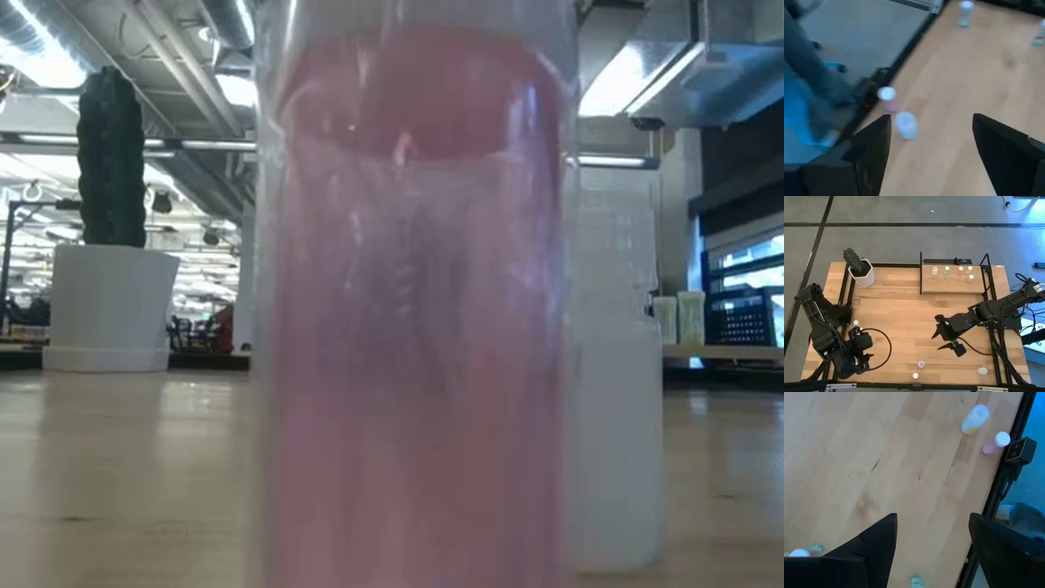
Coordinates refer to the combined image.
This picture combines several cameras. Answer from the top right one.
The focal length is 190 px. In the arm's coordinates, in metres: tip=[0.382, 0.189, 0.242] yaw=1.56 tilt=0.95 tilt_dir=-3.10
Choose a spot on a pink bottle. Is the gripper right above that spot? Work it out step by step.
Pink bottle: at (888, 98)
Where the gripper would land: (934, 185)
Error right in the picture ≈ -0.076 m
Error up in the picture ≈ 0.135 m
Picture right, in the arm's axes = (cos(yaw), sin(yaw)) = (cos(1.56), sin(1.56)) = (0.011, 1.000)
Picture up, in the arm's axes = (-sin(yaw), cos(yaw)) = (-1.000, 0.011)
Move = error right * picture right + error up * picture up = -0.076 * (0.011, 1.000) + 0.135 * (-1.000, 0.011) = (-0.136, -0.075) m
Goal = tip + move = (0.382, 0.189) + (-0.136, -0.075) = (0.246, 0.114) m
Length of the move = sqrt((-0.136)^2 + (-0.075)^2) = 0.155 m
Lined up (within 0.02 m)? 0.155 >= 0.02, so no
